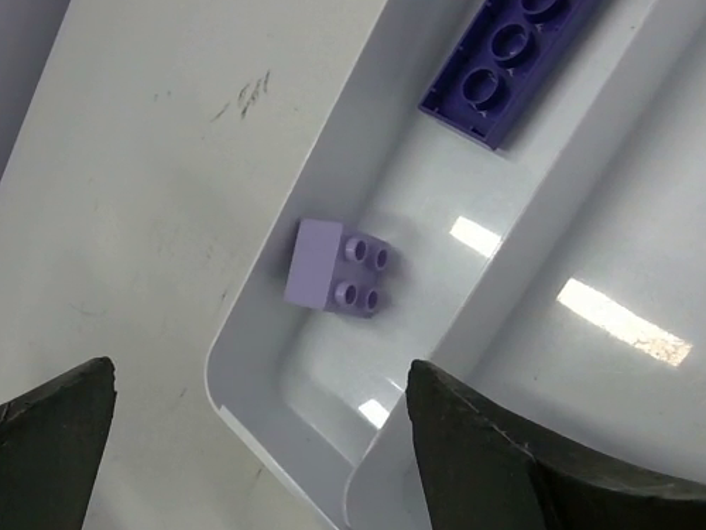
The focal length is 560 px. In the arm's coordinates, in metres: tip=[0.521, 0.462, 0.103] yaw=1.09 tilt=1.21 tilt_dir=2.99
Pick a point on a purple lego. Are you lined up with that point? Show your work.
Purple lego: pixel (538, 9)
Where the gripper would land, going straight down: (398, 386)
Offset right in the picture ~ 0.063 m
Offset up in the picture ~ 0.119 m
Picture right, in the arm's axes = (cos(yaw), sin(yaw)) = (cos(1.09), sin(1.09)) = (0.462, 0.887)
Picture up, in the arm's axes = (-sin(yaw), cos(yaw)) = (-0.887, 0.462)
Move = offset right * picture right + offset up * picture up = 0.063 * (0.462, 0.887) + 0.119 * (-0.887, 0.462) = (-0.076, 0.111) m
Target = tip + move = (0.521, 0.462) + (-0.076, 0.111) = (0.445, 0.573) m
Distance to move = sqrt((-0.076)**2 + 0.111**2) = 0.135 m
Lined up (within 0.02 m)? 0.135 >= 0.02, so no
